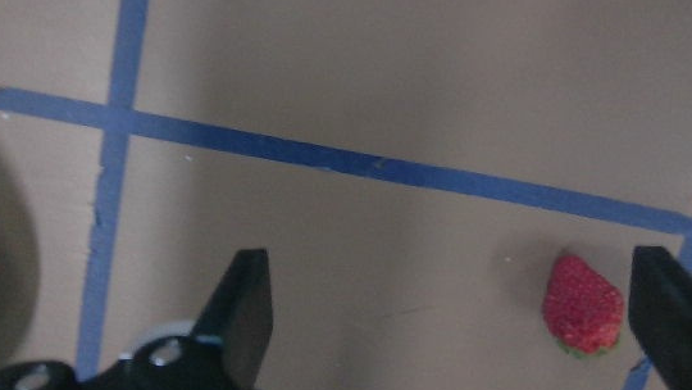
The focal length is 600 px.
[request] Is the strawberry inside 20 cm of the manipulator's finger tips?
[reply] yes
